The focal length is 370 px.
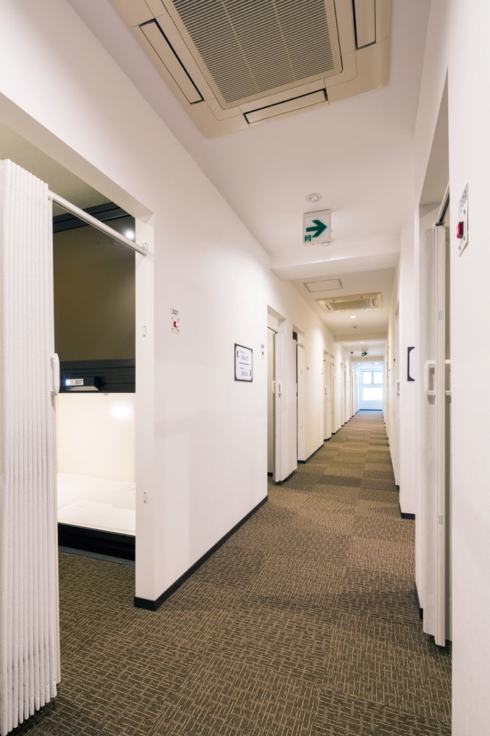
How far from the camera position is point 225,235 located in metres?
3.36

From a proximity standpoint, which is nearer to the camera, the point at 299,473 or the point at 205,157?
the point at 205,157

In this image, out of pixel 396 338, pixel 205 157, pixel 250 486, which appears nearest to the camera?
pixel 205 157

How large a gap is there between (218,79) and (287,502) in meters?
3.97

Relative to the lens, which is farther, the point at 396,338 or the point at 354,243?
the point at 396,338

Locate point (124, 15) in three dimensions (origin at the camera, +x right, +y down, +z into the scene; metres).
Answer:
(-0.54, -1.59, 1.68)

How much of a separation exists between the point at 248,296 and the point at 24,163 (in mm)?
2152

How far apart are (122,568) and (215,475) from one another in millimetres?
955

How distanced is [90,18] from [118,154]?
0.54 metres

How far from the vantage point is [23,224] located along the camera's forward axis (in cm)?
144

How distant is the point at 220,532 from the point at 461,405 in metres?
2.56

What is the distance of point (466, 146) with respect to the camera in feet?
3.16

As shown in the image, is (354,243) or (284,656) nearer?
(284,656)

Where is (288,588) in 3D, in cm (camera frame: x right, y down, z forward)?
(29, 146, 247)

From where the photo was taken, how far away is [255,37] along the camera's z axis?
5.79ft

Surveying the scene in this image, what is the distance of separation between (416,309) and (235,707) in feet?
7.08

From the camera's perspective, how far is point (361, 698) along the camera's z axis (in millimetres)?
1604

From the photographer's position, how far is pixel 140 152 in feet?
7.03

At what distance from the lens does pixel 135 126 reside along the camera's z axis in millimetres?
2098

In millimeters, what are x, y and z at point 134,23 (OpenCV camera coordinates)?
(-508, -1583, 1707)

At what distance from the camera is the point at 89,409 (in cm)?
381

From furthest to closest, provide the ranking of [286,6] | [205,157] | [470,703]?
[205,157], [286,6], [470,703]

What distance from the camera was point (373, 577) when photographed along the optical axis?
2.63 meters
